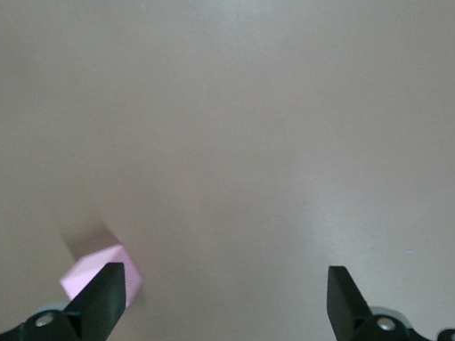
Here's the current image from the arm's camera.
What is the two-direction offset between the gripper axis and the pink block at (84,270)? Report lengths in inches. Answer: It's 7.9 in to the left and 4.4 in down.
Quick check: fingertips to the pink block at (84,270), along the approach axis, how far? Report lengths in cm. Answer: Approx. 26.5 cm.
